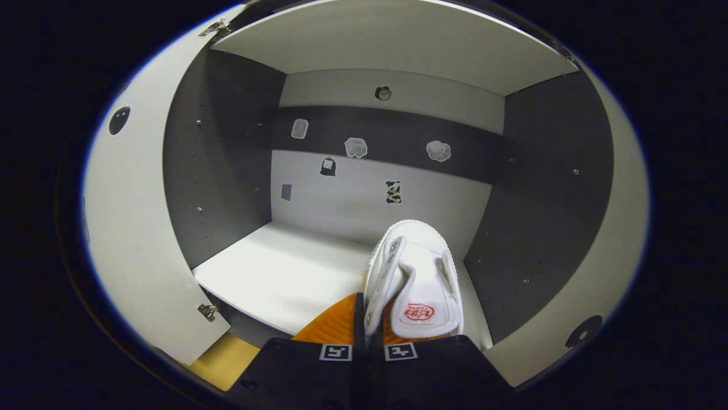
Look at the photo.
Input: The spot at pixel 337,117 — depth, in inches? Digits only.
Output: 13.6
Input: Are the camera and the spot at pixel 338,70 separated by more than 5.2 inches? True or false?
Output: True
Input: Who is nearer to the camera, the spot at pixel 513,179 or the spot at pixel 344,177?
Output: spot at pixel 513,179
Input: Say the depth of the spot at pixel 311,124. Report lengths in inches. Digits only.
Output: 14.2
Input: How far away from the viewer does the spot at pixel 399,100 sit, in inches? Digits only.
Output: 12.3
